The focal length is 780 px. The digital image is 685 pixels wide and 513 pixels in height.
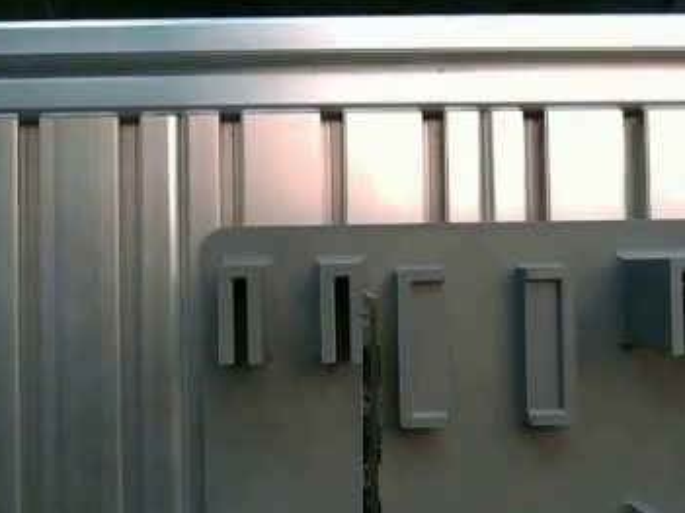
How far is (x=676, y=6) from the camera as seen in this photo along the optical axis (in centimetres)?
114.4

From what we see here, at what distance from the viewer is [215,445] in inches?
11.56

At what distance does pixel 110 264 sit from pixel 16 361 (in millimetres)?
52

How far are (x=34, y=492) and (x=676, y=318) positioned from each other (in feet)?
0.80

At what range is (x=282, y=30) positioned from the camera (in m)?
0.30

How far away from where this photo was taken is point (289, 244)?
29.4 centimetres

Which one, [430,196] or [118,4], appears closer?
[430,196]

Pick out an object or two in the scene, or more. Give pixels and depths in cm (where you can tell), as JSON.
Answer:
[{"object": "grey fixture plate", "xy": [477, 492], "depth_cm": 29.7}, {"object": "ram", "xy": [373, 414]}]

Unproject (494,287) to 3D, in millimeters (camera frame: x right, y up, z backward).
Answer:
(58, -12, -297)

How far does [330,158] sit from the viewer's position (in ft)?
1.00

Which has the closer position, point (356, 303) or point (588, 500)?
point (356, 303)

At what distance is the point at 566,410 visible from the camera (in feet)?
0.94

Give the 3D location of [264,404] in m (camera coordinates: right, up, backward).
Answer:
(-0.030, -0.056, -0.294)

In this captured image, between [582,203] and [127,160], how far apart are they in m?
0.18

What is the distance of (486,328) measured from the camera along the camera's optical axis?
29.7 centimetres

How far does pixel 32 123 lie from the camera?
0.30m

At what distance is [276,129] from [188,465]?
134 mm

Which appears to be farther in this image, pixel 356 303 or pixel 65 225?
pixel 65 225
